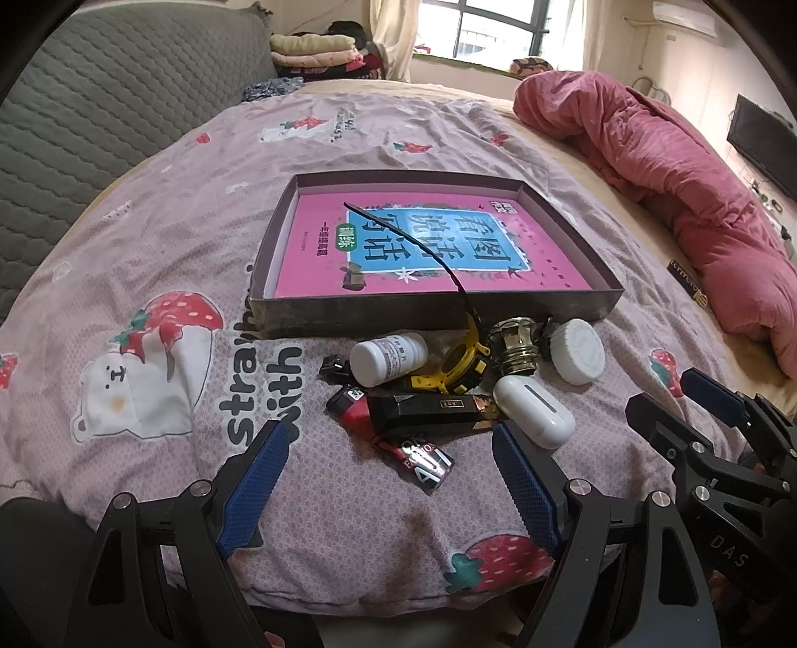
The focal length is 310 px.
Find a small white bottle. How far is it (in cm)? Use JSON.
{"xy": [387, 358], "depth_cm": 17.9}
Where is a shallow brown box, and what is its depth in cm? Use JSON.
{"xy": [434, 314], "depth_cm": 20.7}
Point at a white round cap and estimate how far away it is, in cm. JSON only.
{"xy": [578, 352], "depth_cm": 19.7}
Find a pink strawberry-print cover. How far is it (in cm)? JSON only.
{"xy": [150, 299], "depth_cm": 21.7}
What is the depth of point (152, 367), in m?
0.175
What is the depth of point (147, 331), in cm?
18.1
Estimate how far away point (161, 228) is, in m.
0.271
